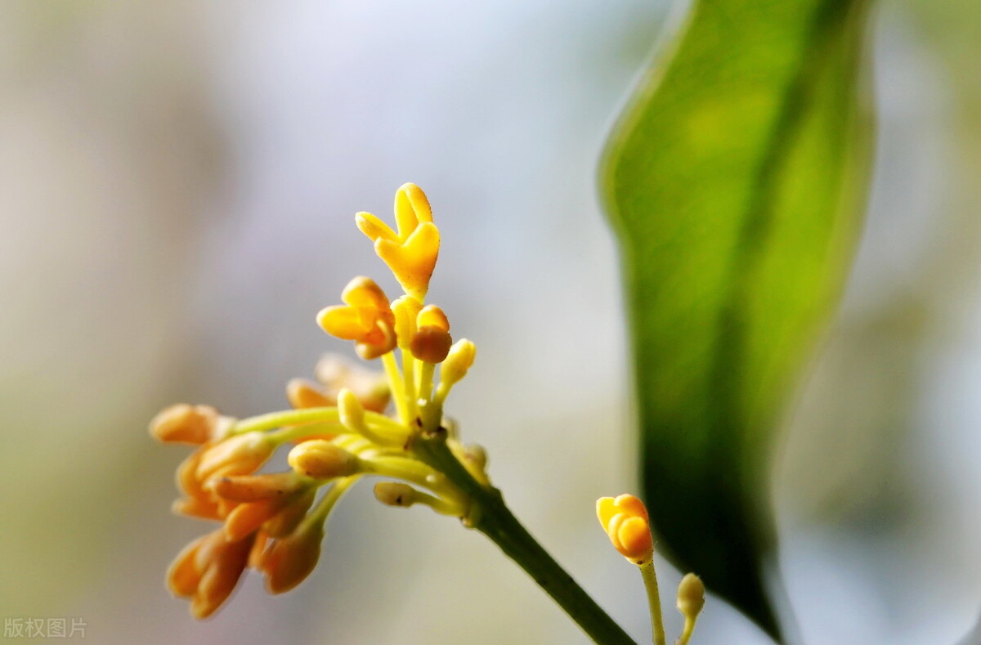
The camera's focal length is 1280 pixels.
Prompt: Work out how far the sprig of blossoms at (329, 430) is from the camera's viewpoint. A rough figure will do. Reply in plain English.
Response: The sprig of blossoms at (329, 430) appears at a camera distance of 8 cm.

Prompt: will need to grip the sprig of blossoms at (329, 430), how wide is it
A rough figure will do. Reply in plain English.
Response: The span of the sprig of blossoms at (329, 430) from edge to edge is 2 cm.

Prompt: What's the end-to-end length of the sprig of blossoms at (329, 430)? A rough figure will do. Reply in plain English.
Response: At its longest, the sprig of blossoms at (329, 430) measures roughly 3 cm.

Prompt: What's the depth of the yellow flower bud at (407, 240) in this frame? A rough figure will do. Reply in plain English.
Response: The yellow flower bud at (407, 240) is at a depth of 7 cm.

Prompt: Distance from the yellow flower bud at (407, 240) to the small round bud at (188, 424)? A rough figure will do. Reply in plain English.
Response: The Euclidean distance from the small round bud at (188, 424) to the yellow flower bud at (407, 240) measures 2 cm.

